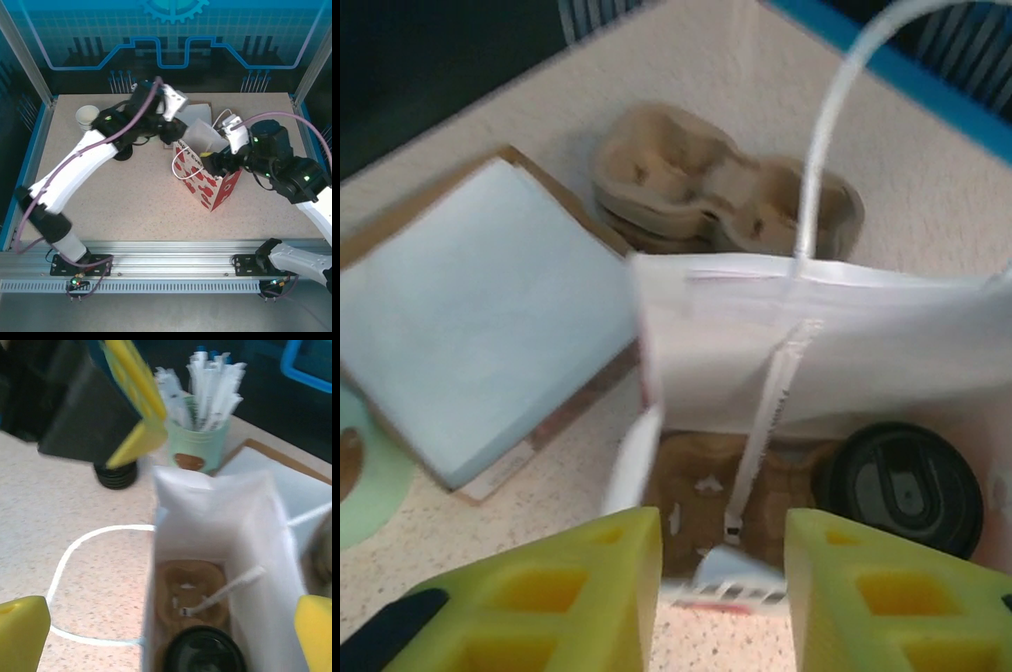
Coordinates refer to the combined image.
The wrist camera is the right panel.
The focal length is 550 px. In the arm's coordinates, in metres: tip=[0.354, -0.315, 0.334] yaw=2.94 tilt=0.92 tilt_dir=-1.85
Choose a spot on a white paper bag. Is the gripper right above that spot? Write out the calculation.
White paper bag: pixel (926, 343)
Going straight down, the gripper lands at: (697, 560)
Error right in the image ≈ 0.105 m
Error up in the image ≈ 0.096 m
Image right, in the arm's axes = (cos(yaw), sin(yaw)) = (cos(2.94), sin(2.94)) = (-0.980, 0.200)
Image up, in the arm's axes = (-sin(yaw), cos(yaw)) = (-0.200, -0.980)
Move = error right · image right + error up · image up = 0.105 · (-0.980, 0.200) + 0.096 · (-0.200, -0.980) = (-0.122, -0.073) m
New position = tip + move = (0.354, -0.315) + (-0.122, -0.073) = (0.232, -0.388) m
Length of the move = √((-0.122)² + (-0.073)²) = 0.142 m
Lined up (within 0.02 m)? 0.142 ≥ 0.02, so no
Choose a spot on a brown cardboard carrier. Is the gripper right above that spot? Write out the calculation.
Brown cardboard carrier: pixel (701, 490)
Going straight down, the gripper lands at: (697, 560)
Error right in the image ≈ 0.016 m
Error up in the image ≈ 0.062 m
Image right, in the arm's axes = (cos(yaw), sin(yaw)) = (cos(2.94), sin(2.94)) = (-0.980, 0.200)
Image up, in the arm's axes = (-sin(yaw), cos(yaw)) = (-0.200, -0.980)
Move = error right · image right + error up · image up = 0.016 · (-0.980, 0.200) + 0.062 · (-0.200, -0.980) = (-0.028, -0.058) m
New position = tip + move = (0.354, -0.315) + (-0.028, -0.058) = (0.326, -0.373) m
Length of the move = √((-0.028)² + (-0.058)²) = 0.064 m
Lined up (within 0.02 m)? 0.064 ≥ 0.02, so no
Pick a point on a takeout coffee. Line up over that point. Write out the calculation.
Takeout coffee: pixel (900, 490)
Going straight down, the gripper lands at: (697, 560)
Error right in the image ≈ 0.119 m
Error up in the image ≈ 0.044 m
Image right, in the arm's axes = (cos(yaw), sin(yaw)) = (cos(2.94), sin(2.94)) = (-0.980, 0.200)
Image up, in the arm's axes = (-sin(yaw), cos(yaw)) = (-0.200, -0.980)
Move = error right · image right + error up · image up = 0.119 · (-0.980, 0.200) + 0.044 · (-0.200, -0.980) = (-0.125, -0.019) m
New position = tip + move = (0.354, -0.315) + (-0.125, -0.019) = (0.229, -0.334) m
Length of the move = √((-0.125)² + (-0.019)²) = 0.126 m
Already lined up (within 0.02 m)? 0.126 ≥ 0.02, so no
